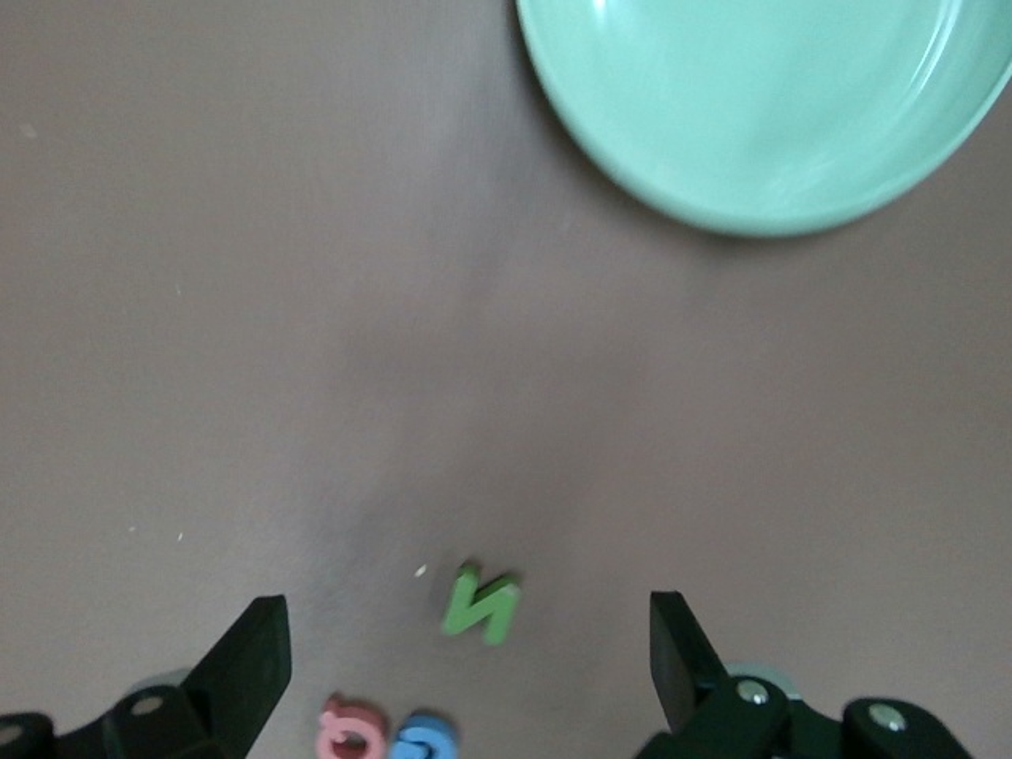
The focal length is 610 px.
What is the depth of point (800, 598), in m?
0.297
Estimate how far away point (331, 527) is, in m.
0.279
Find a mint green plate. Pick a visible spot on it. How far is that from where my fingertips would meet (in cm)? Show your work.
Where the fingertips would meet: at (469, 604), depth ≈ 16.4 cm
Mint green plate: at (753, 117), depth ≈ 24.6 cm
Forward = object depth - fingertip depth = 24.6 - 16.4 = 8.2 cm
Right of the fingertips ≈ 10.9 cm
Down from the fingertips ≈ -16.7 cm
Total distance = √(forward² + right² + down²) = √(8.2² + 10.9² + (-16.7)²) = 21.6 cm
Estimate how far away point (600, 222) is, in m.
0.257
